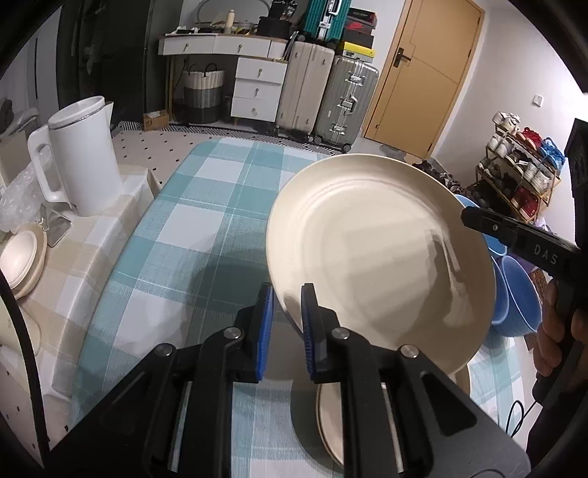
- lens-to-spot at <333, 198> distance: 19.7 centimeters
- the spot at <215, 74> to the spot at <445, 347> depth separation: 137.5 centimeters
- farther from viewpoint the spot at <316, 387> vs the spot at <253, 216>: the spot at <253, 216>
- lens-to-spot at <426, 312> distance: 15.6 centimeters
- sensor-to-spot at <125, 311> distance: 20.6 centimeters
